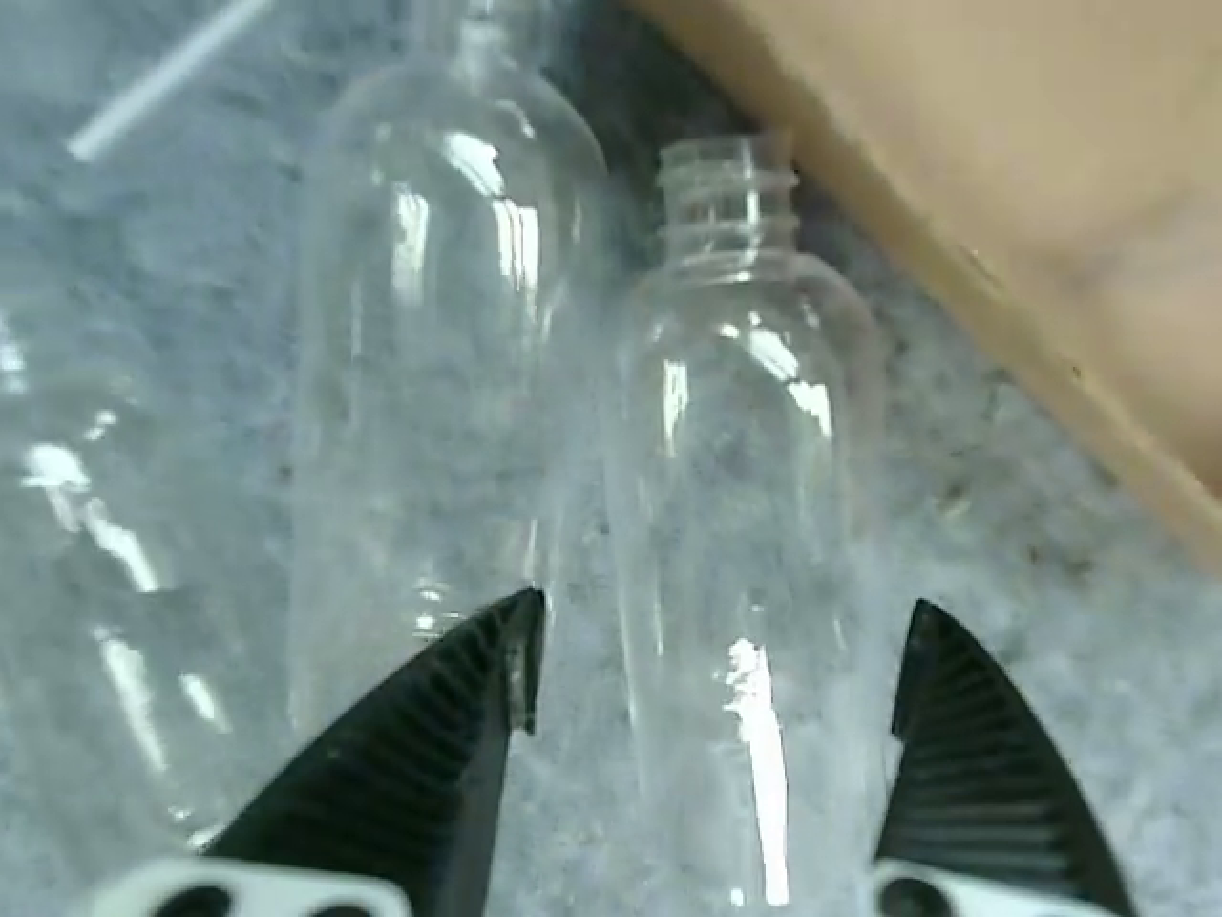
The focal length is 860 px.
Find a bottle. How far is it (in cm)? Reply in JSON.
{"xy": [455, 170], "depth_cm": 13.8}
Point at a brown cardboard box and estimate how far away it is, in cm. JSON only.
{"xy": [1024, 148], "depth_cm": 13.5}
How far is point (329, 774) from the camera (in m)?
0.09
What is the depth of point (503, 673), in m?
0.11
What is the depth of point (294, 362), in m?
0.15
